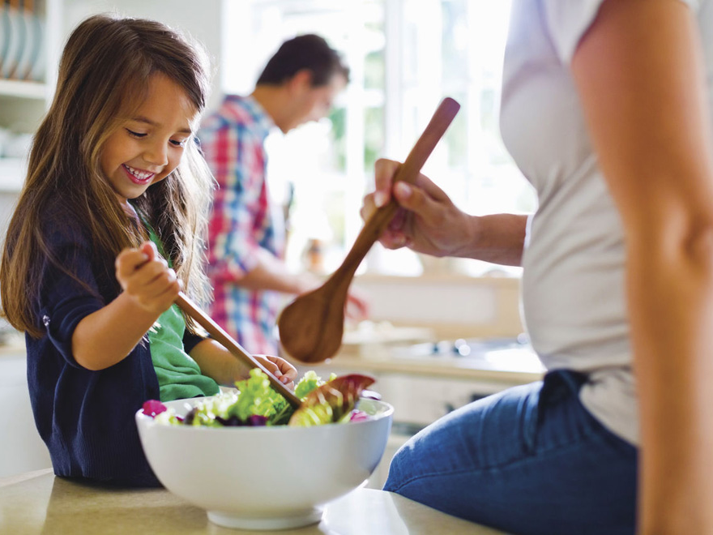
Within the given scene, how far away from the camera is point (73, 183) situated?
1030 mm

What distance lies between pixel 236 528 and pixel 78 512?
18 cm

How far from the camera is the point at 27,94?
3.21 m

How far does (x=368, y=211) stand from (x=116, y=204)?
37 cm

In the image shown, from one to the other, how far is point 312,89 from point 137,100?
59.0 inches

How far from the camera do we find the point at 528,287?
26.7 inches

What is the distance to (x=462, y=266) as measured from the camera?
3.18 metres

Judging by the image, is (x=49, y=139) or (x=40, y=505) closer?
(x=40, y=505)

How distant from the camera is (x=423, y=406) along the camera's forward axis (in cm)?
239

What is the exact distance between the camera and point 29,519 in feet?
2.55

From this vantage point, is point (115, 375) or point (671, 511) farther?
point (115, 375)

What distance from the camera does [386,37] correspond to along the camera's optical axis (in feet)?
11.4

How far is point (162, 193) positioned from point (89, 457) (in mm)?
445

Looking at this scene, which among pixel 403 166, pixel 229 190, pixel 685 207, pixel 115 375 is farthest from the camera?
pixel 229 190

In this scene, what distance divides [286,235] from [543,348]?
2752 millimetres

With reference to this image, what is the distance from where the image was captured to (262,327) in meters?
2.49

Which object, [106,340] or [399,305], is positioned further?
[399,305]

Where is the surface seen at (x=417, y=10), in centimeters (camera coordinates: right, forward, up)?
(26, 346, 110)

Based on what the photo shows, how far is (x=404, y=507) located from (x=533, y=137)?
0.39 meters

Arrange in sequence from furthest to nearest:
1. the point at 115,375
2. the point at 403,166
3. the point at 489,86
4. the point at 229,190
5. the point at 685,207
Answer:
the point at 489,86 → the point at 229,190 → the point at 115,375 → the point at 403,166 → the point at 685,207

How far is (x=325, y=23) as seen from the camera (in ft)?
12.1

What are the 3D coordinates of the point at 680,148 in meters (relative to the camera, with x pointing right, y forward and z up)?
(0.20, 0.50, 0.07)

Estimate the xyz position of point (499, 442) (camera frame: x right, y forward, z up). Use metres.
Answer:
(0.12, 0.69, -0.15)
